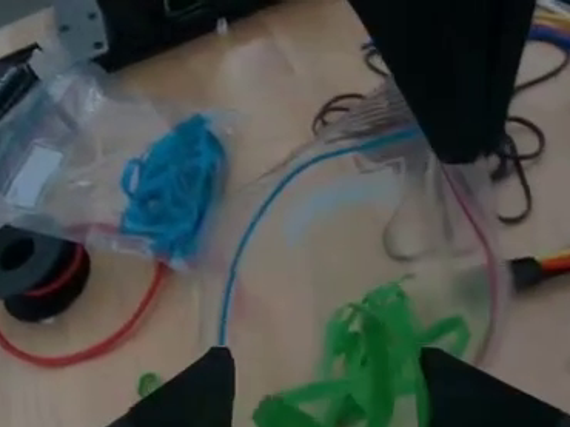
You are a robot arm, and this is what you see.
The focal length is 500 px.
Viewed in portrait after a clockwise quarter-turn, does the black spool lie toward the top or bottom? Top.
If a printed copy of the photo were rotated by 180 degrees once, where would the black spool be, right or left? Right.
